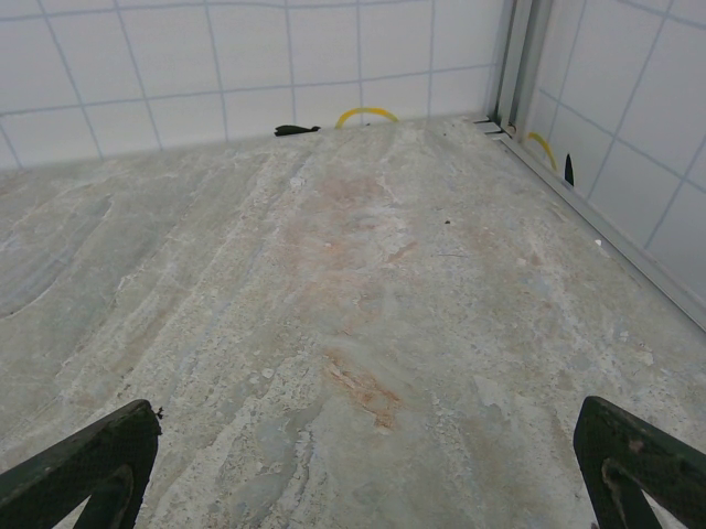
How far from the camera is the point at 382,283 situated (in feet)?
0.88

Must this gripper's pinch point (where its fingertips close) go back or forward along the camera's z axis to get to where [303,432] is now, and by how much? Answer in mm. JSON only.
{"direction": "forward", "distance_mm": 101}

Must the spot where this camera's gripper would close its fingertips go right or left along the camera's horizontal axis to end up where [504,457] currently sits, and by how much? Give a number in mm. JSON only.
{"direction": "right", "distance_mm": 62}

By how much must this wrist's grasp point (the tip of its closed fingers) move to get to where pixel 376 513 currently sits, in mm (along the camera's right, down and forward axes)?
(6, 64, 75)

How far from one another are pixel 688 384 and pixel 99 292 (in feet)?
1.09

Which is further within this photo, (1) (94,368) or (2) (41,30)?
(2) (41,30)

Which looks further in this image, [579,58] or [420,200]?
[579,58]

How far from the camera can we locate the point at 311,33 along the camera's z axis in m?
0.42

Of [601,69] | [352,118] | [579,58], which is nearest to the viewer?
[601,69]

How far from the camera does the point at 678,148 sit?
1.030ft

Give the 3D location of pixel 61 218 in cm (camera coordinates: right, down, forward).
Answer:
(-23.1, -3.6, 33.4)

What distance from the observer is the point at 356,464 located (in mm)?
185

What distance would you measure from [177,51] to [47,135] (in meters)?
0.16

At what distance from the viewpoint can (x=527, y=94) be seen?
0.47 metres

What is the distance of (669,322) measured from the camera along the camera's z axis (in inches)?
9.46

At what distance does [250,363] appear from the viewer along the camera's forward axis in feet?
0.74

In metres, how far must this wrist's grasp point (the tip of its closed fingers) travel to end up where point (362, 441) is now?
0.11

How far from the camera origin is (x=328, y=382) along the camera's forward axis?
0.21 metres

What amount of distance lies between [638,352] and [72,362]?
301 millimetres

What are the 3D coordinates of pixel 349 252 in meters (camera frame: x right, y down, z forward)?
(-0.005, -0.008, 0.292)

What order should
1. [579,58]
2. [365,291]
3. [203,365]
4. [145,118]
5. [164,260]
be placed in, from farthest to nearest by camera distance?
[145,118], [579,58], [164,260], [365,291], [203,365]

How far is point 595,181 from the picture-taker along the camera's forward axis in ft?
1.32

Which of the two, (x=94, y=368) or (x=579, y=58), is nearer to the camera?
(x=94, y=368)

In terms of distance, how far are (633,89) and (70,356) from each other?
43.9 centimetres

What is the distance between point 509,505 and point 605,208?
0.32 metres

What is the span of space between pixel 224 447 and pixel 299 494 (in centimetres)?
4.1

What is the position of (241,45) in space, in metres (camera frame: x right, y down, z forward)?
(-0.112, -0.212, 0.414)
